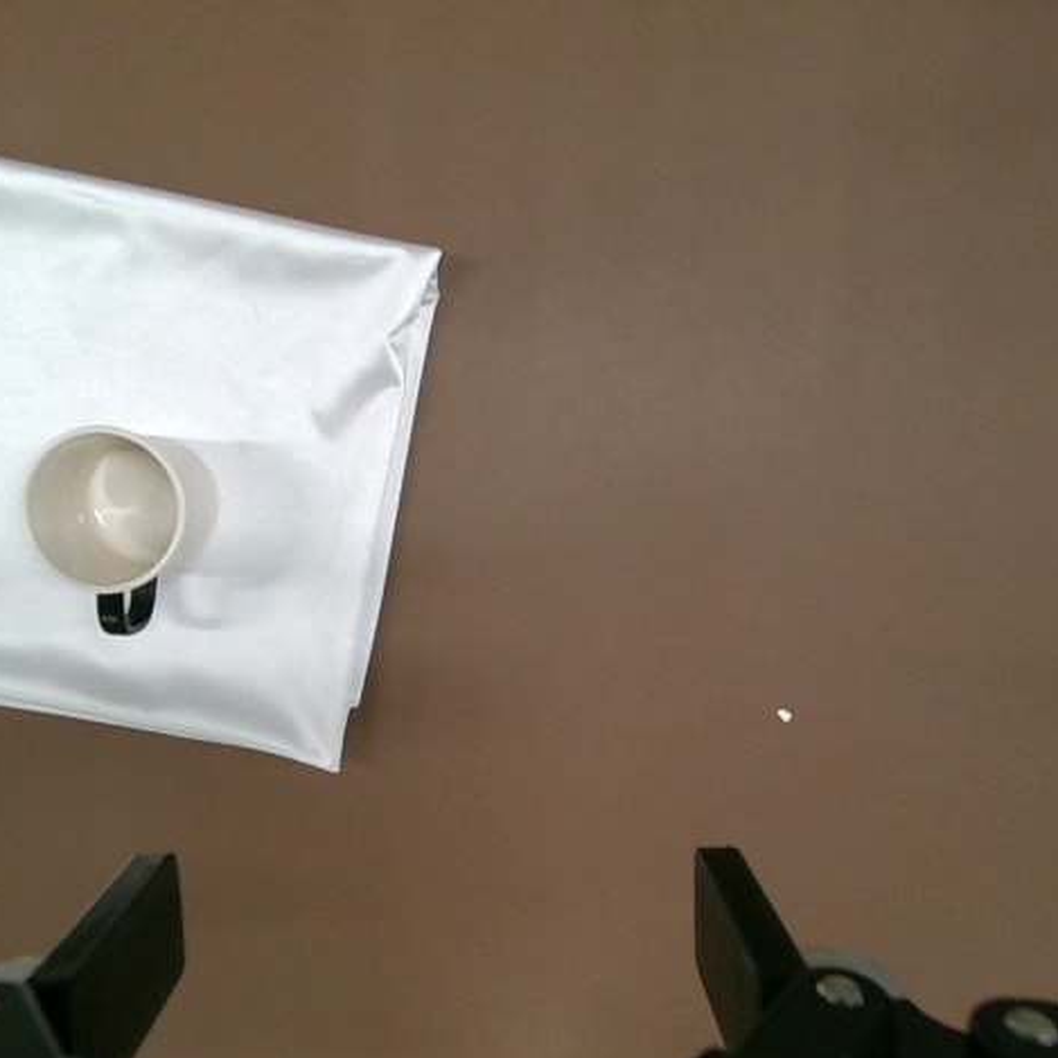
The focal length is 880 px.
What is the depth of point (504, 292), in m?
0.57
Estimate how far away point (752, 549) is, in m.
0.60
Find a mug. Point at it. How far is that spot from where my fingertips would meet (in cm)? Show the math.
Where the fingertips would meet: at (439, 862), depth ≈ 16.4 cm
Mug: at (118, 497), depth ≈ 57.5 cm
Forward = object depth - fingertip depth = 57.5 - 16.4 = 41.1 cm
Right of the fingertips ≈ -23.9 cm
Down from the fingertips ≈ -9.1 cm
Straight-line distance = √(forward² + right² + down²) = √(41.1² + (-23.9)² + (-9.1)²) = 48.4 cm
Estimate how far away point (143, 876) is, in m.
0.14
